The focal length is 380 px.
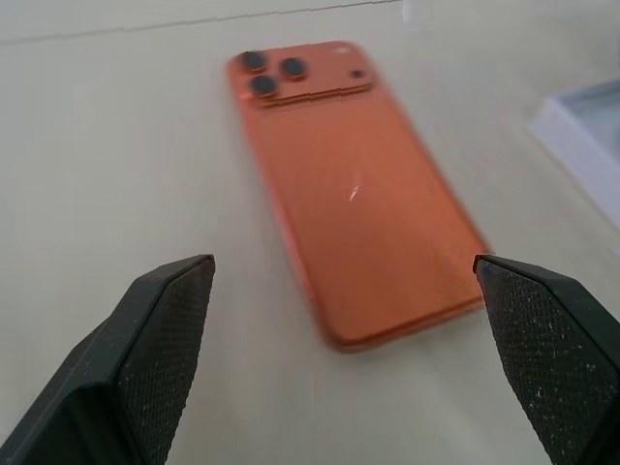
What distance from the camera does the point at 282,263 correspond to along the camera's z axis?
152 mm

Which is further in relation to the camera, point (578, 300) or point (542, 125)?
point (542, 125)

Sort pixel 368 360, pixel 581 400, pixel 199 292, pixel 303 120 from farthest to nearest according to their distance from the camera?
pixel 303 120
pixel 368 360
pixel 199 292
pixel 581 400

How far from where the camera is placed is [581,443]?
6.2cm

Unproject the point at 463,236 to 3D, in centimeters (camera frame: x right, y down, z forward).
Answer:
(6.4, 0.1, 15.9)

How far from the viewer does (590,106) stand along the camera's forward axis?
0.212 metres

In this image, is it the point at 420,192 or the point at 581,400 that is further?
the point at 420,192

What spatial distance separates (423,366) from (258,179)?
0.349ft

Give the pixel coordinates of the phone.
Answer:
[349, 184]

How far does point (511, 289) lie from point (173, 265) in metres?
0.077

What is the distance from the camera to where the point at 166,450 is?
7.0cm

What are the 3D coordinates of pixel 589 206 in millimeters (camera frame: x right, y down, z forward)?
(138, -13, 187)

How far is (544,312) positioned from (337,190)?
0.106m

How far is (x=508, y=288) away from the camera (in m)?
0.086

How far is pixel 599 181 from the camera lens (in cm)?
18.4

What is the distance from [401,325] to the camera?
0.131 m

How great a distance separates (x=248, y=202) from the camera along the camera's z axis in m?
0.169
